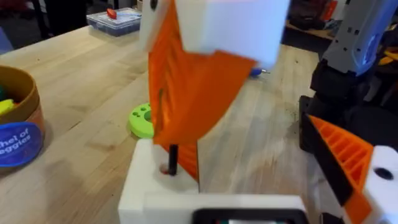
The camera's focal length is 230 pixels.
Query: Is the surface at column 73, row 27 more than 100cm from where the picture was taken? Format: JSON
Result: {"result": true}
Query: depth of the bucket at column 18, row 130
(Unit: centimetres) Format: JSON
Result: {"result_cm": 27.6}
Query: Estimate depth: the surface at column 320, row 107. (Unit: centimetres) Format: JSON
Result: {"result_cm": 43.7}
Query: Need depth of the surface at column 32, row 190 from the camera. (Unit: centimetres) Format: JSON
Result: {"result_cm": 28.8}
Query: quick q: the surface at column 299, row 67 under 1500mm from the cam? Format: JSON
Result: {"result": true}
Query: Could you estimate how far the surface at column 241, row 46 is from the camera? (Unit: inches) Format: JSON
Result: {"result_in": 3.3}
